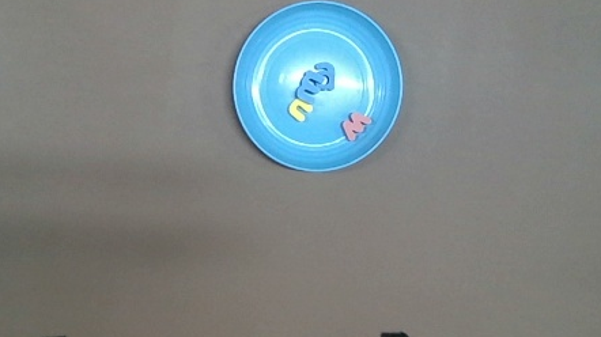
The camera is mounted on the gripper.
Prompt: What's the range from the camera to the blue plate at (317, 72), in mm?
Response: 625mm

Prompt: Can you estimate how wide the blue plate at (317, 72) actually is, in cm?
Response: 19.7cm

